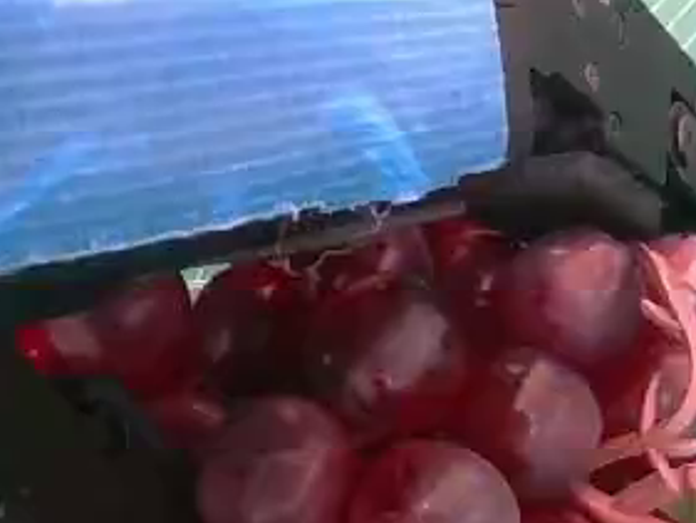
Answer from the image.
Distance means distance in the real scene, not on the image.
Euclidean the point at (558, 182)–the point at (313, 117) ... 4.9cm
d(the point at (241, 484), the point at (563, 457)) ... 3.2cm
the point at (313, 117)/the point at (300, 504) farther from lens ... The point at (300, 504)
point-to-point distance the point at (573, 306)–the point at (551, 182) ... 1.5cm
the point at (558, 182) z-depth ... 10.8cm
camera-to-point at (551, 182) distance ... 10.8cm
